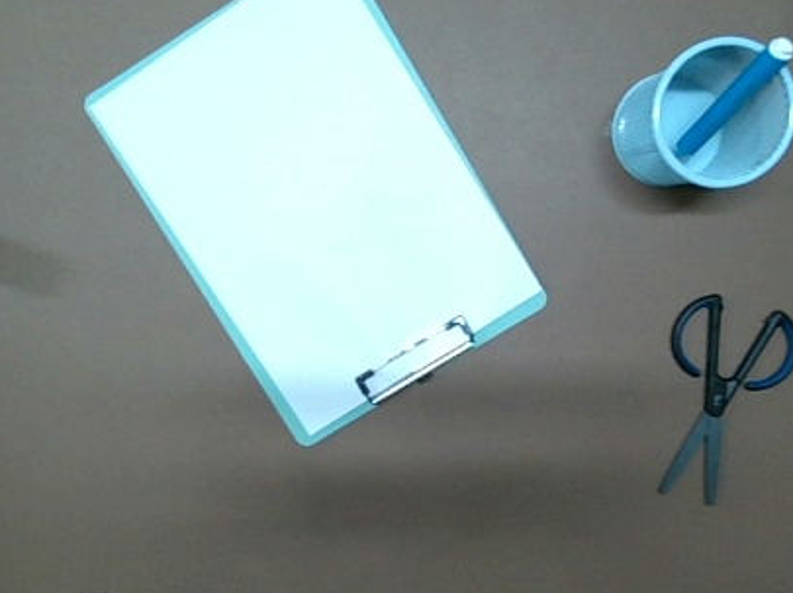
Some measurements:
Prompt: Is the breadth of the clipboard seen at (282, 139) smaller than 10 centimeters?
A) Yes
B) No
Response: B)

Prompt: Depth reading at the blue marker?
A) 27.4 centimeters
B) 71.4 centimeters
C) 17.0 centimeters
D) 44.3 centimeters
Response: D)

